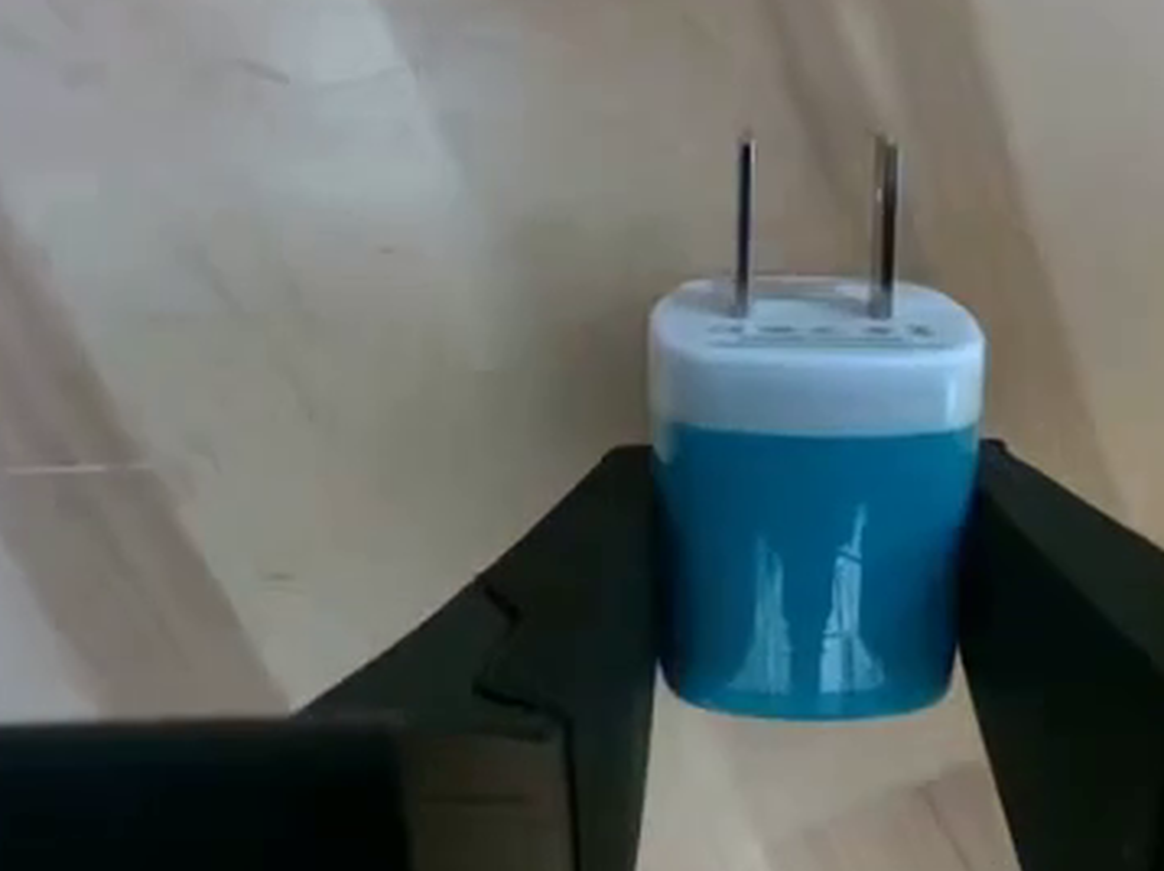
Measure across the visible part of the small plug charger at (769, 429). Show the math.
Actual span ≈ 2.9 cm
Edge pixels: (655, 429), (977, 429)
Span in the image = 977 − 655 = 322 px
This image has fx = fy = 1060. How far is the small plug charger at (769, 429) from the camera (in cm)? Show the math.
Distance = focal length × actual span ÷ span in the image = 1060 × 2.9 ÷ 322 = 9.5 cm
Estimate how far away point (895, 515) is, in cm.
9.3
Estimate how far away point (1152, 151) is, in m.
0.121
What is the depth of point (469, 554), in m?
0.125
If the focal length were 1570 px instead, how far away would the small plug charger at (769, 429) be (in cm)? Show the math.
Distance = focal length × actual span ÷ span in the image = 1570 × 2.9 ÷ 322 = 14.1 cm
